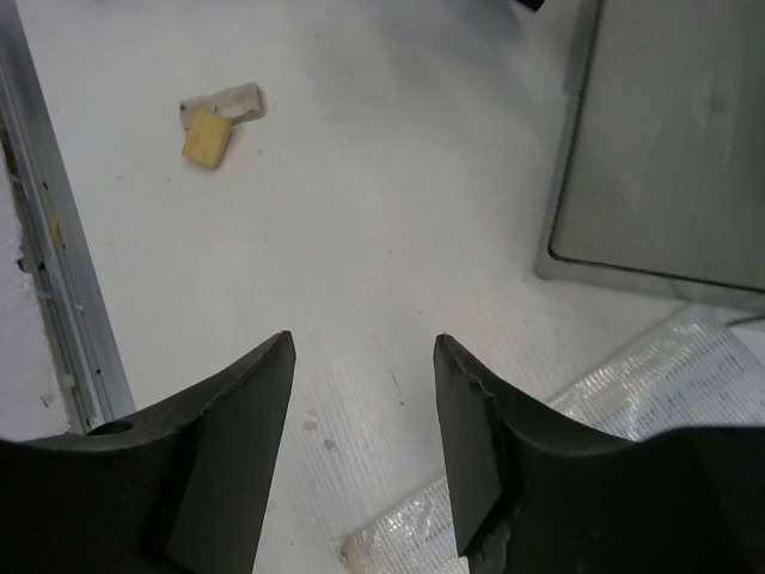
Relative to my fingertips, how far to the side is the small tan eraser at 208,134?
It's 10.5 centimeters left.

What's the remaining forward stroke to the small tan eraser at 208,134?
18.2 centimeters more.

